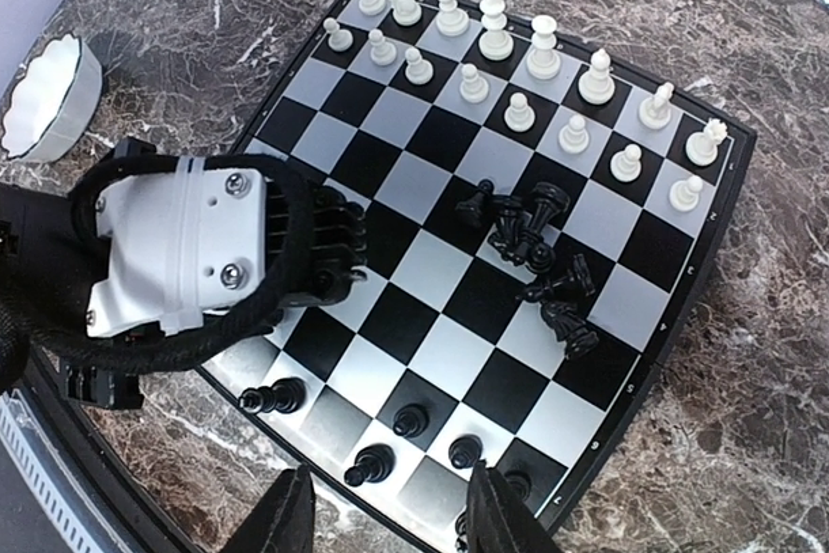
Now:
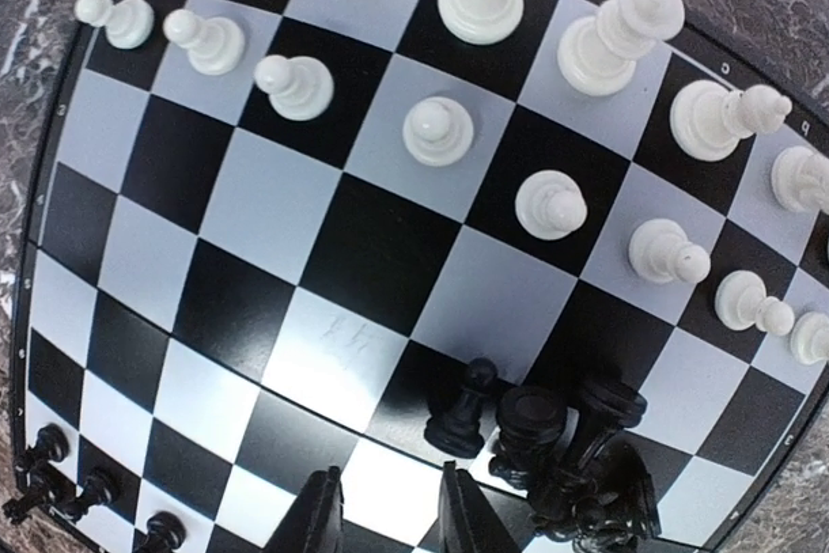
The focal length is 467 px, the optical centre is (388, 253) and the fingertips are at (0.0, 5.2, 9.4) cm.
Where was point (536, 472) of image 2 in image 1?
[514, 234]
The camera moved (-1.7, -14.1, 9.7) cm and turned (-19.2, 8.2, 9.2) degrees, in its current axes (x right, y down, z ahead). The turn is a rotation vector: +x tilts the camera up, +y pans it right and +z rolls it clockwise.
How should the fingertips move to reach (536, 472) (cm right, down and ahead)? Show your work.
Same point in image 1: (514, 234)
Lens distortion: large, but it mostly cancels out here
Without the rotation = (514, 234) rotated by (19.2, -8.2, -9.2) degrees = (433, 56)
Parallax in y = 56 - 472 = -416 px
Pixels from centre = 56 - 253 = -197 px
Depth = (focal length * move down - pixels from centre * move ahead) / parallax = (467 * (-14.1) - (-197) * 9.7) / (-416) = (-6584.7 - (-1910.9)) / (-416) = -4673.8 / (-416) = 11.2 cm
Right of the camera ≈ 4.0 cm
Down from the camera ≈ 5.9 cm
Offset = (right, down, depth) - fingertips = (4.0, 5.9, 11.2) - (0.0, 5.2, 9.4) = (4.0, 0.7, 1.8) cm
Between the fingers? maybe
